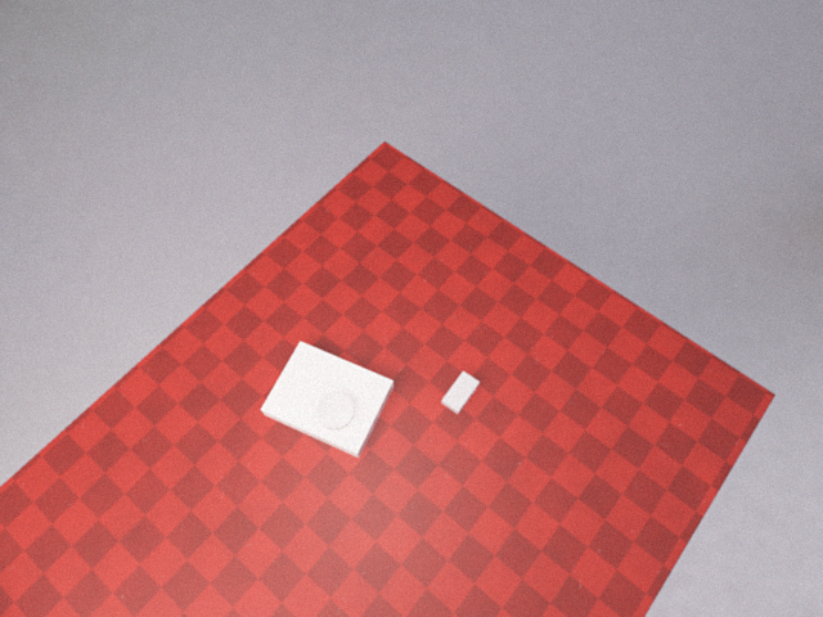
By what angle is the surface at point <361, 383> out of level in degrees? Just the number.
0
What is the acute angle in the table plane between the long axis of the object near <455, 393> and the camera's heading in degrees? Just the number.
37
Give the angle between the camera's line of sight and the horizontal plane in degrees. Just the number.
63
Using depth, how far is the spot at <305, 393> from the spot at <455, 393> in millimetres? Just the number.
201
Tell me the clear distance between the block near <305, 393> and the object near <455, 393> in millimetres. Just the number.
70
